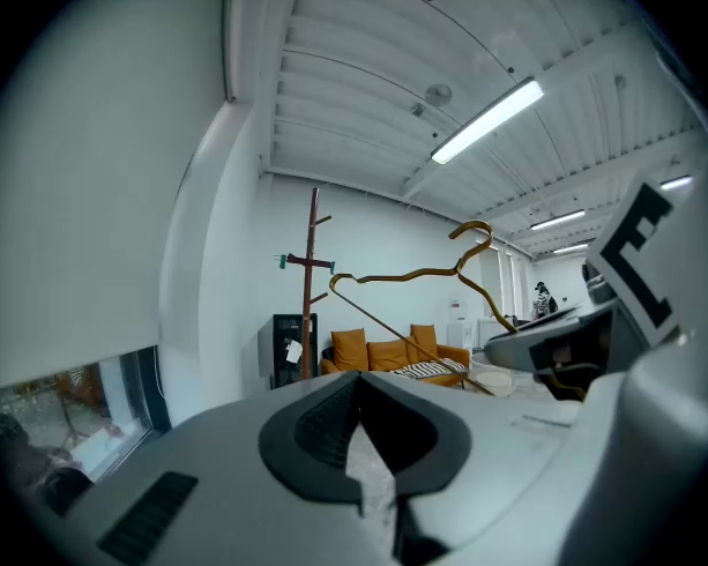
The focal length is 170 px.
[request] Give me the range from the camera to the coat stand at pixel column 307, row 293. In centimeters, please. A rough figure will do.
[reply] 78 cm
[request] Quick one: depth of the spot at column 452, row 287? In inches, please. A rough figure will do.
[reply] 109 in
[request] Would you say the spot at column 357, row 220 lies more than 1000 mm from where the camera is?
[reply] yep
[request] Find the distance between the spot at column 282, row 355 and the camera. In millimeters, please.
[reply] 1386 mm
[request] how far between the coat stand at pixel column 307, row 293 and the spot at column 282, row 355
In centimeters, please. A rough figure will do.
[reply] 94 cm
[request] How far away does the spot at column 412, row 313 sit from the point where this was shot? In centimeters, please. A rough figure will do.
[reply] 238 cm
